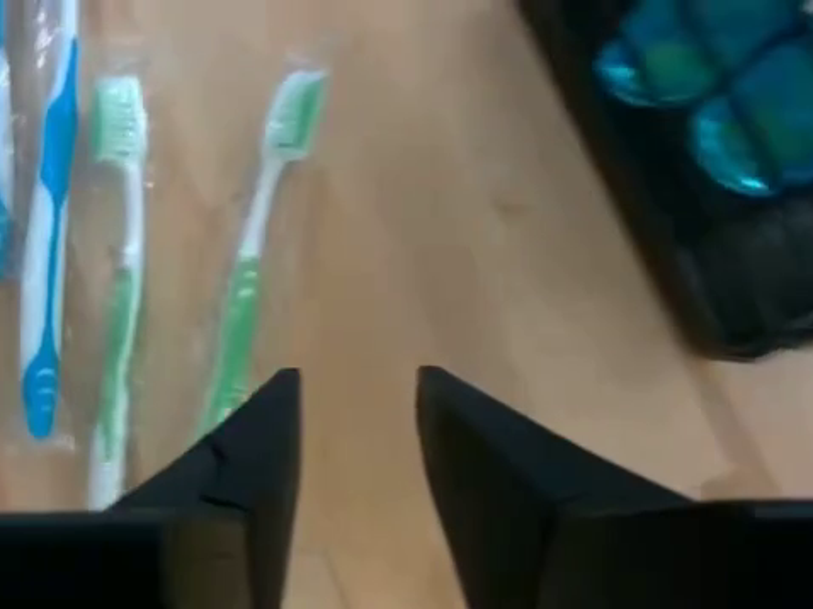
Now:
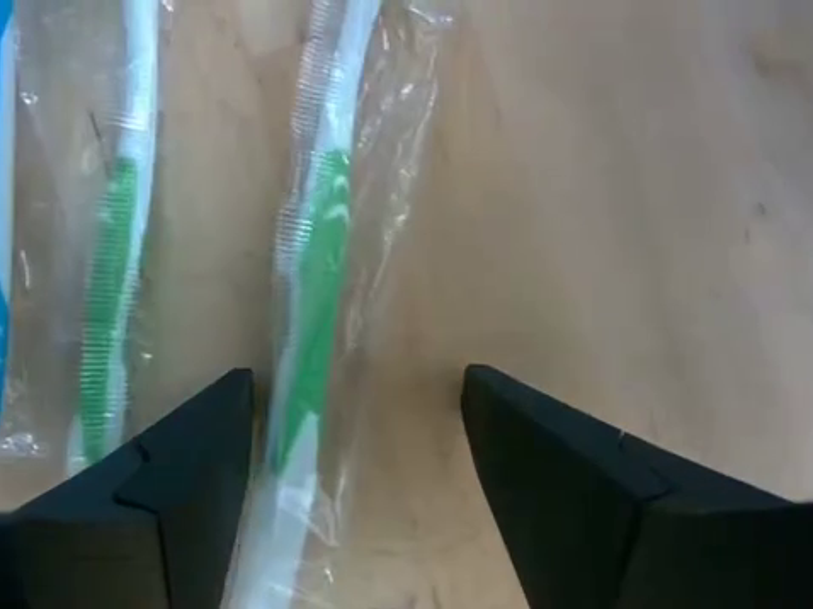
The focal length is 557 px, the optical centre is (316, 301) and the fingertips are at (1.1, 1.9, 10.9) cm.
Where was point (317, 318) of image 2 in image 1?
[235, 354]
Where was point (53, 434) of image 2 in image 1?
[82, 435]
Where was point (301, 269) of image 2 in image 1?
[226, 327]
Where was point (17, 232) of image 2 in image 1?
[65, 317]
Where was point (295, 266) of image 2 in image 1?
[220, 324]
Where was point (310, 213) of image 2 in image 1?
[232, 293]
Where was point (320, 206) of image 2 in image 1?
[238, 289]
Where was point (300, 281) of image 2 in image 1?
[226, 334]
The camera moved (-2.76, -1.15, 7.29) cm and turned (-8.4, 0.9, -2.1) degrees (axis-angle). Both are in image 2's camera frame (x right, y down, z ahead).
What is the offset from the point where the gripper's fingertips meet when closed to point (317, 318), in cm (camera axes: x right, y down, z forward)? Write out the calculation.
In image 1: (235, 354)
Lens distortion: small
Without the rotation = (235, 354) rotated by (8.4, -0.9, 2.1) degrees = (226, 269)
Disparity in x = 226 - 317 = -91 px
Pixels from centre = 226 - 316 = -90 px
Depth = (focal length × move right - pixels from centre × move ahead) / disparity = (557 × (-2.76) - (-90) × 7.29) / (-91) = (-1537.32 - (-656.1)) / (-91) = -881.22 / (-91) = 9.7 cm
Right of the camera = (x - centre x) × depth / focal length = (317 - 316) × 9.7 / 557 = 0.0 cm
Down from the camera = (y - centre y) × depth / focal length = (318 - 301) × 9.7 / 557 = 0.3 cm
Offset = (right, down, depth) - fingertips = (0.0, 0.3, 9.7) - (1.1, 1.9, 10.9) = (-1.1, -1.6, -1.2) cm
Between the fingers? no
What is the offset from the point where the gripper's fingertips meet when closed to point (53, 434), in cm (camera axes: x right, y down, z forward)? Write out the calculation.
In image 1: (82, 435)
Lens distortion: small
Without the rotation = (82, 435) rotated by (8.4, -0.9, 2.1) degrees = (74, 343)
Disparity in y = 343 - 434 = -91 px
Pixels from centre = 343 - 301 = 42 px
Depth = (focal length × move down - pixels from centre × move ahead) / disparity = (557 × (-1.15) - 42 × 7.29) / (-91) = (-640.55 - 306.18) / (-91) = -946.73 / (-91) = 10.4 cm
Right of the camera = (x - centre x) × depth / focal length = (53 - 316) × 10.4 / 557 = -4.9 cm
Down from the camera = (y - centre y) × depth / focal length = (434 - 301) × 10.4 / 557 = 2.5 cm
Offset = (right, down, depth) - fingertips = (-4.9, 2.5, 10.4) - (1.1, 1.9, 10.9) = (-6.0, 0.6, -0.5) cm
Between the fingers? no
